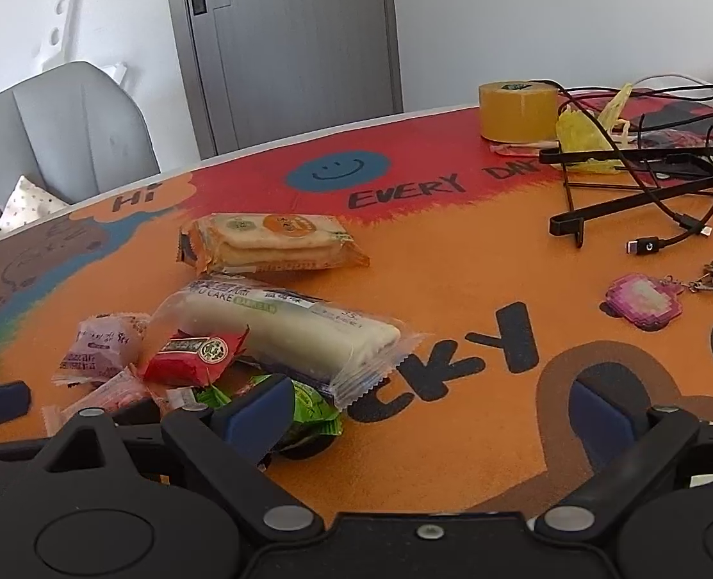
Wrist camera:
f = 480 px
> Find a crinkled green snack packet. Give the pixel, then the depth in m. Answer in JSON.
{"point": [308, 410], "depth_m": 0.18}
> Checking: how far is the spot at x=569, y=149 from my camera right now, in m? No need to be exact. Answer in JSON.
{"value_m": 0.37}
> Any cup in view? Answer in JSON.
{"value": false}
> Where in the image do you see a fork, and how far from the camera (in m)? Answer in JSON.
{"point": null, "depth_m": null}
